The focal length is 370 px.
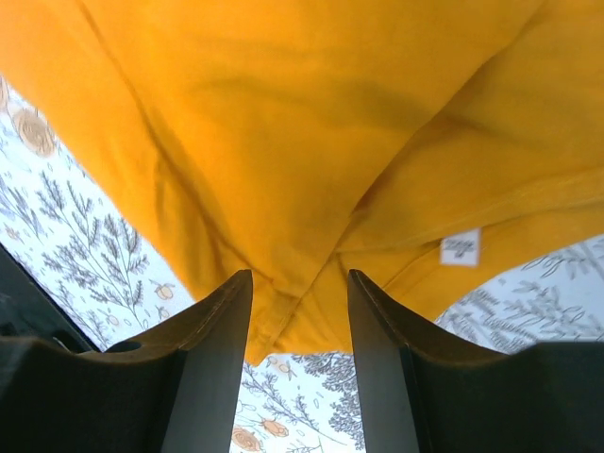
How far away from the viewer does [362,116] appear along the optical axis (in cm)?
13.5

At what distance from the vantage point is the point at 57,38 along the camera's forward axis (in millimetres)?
148

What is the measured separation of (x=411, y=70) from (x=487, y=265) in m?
0.084

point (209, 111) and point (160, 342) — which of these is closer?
point (160, 342)

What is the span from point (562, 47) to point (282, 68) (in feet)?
0.291

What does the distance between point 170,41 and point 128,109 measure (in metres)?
0.034

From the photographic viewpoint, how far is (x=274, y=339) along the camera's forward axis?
0.651 ft

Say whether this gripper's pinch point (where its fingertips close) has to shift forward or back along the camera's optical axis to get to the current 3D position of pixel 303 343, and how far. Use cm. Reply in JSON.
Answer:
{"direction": "forward", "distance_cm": 5.6}

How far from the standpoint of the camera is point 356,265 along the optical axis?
0.175m

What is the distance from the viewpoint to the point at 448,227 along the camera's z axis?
0.147m

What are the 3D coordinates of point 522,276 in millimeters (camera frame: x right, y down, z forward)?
(94, 20, 157)

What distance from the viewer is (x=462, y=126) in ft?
0.424

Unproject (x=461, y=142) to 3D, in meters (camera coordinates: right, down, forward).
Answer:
(0.057, -0.031, 0.131)

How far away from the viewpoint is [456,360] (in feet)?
0.204

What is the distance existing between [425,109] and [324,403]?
193 millimetres

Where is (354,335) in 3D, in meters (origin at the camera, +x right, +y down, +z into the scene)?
(0.018, 0.037, 0.130)

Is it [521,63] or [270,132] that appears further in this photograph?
[270,132]

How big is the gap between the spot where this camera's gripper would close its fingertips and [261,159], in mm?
53

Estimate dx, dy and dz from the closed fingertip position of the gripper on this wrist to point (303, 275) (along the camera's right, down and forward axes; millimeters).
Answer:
(2, 3, 33)

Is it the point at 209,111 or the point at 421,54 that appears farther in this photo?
the point at 209,111

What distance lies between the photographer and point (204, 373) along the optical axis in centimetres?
7.9

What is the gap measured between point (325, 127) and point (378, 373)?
91mm

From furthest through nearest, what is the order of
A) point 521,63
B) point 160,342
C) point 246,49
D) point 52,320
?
point 52,320, point 246,49, point 521,63, point 160,342

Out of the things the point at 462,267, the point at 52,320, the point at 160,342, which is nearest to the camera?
the point at 160,342

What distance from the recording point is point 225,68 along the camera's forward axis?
0.458 feet

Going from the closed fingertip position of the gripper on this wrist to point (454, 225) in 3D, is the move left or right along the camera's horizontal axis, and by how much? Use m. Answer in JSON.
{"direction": "right", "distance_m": 0.061}

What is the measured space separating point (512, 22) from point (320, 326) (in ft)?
0.495
